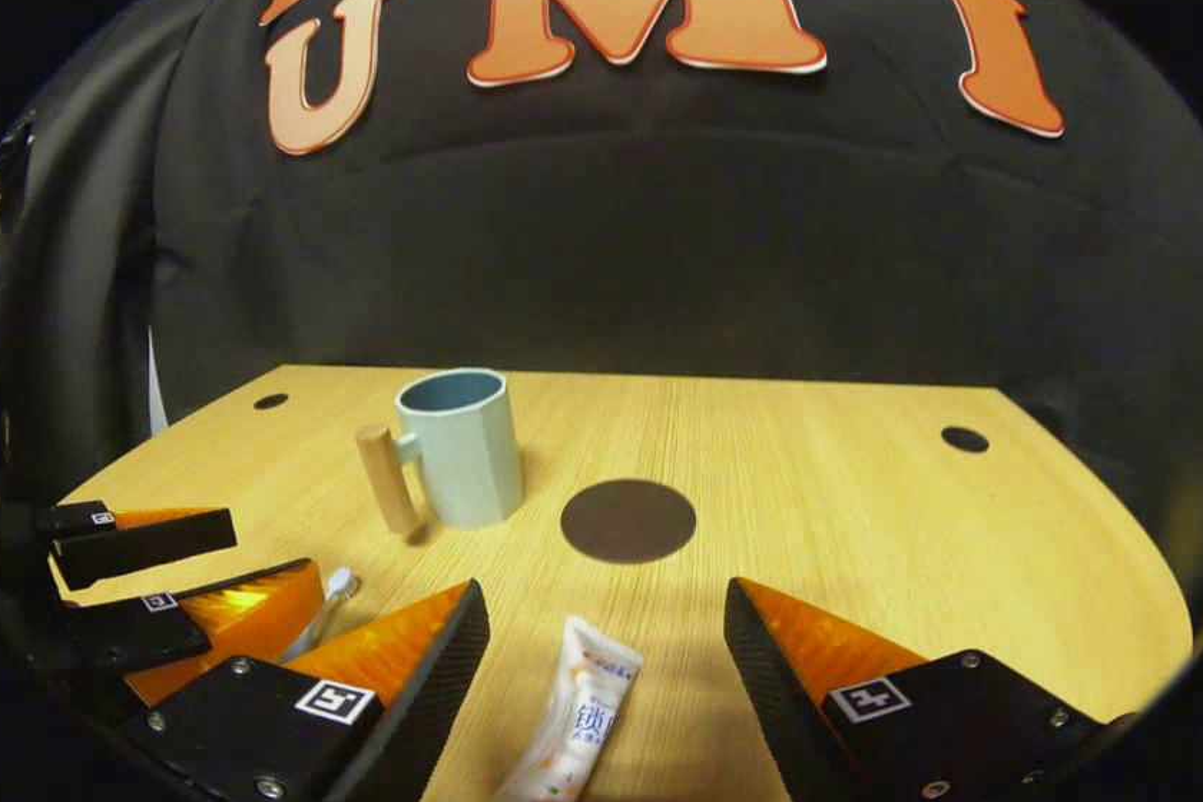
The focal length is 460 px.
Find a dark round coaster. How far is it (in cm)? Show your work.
Pixel: (626, 520)
Endpoints: (562, 521), (695, 521)
Span in pixels = 695 − 562 = 133 px
True span ≈ 8.3 cm
Distance from the camera = focal length × true span / span in pixels = 460 × 8.3 / 133 = 28.7 cm
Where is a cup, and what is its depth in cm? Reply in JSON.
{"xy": [460, 487], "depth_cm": 25.8}
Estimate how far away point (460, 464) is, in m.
0.25
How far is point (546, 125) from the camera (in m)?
0.38
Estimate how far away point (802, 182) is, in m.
0.35
